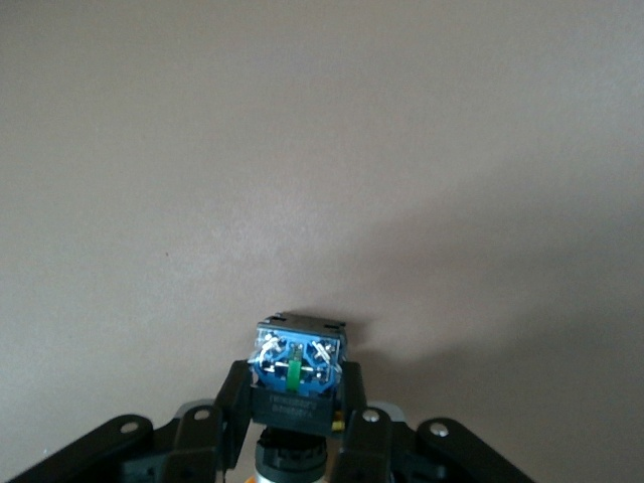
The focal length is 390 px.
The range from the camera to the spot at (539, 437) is 6.3in.
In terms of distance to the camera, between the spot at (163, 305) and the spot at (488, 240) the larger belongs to the spot at (163, 305).
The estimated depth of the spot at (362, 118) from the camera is 6.8in.
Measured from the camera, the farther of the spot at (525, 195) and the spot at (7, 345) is the spot at (7, 345).
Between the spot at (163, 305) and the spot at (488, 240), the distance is 6.1in.
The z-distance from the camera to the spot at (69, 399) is 7.9in.
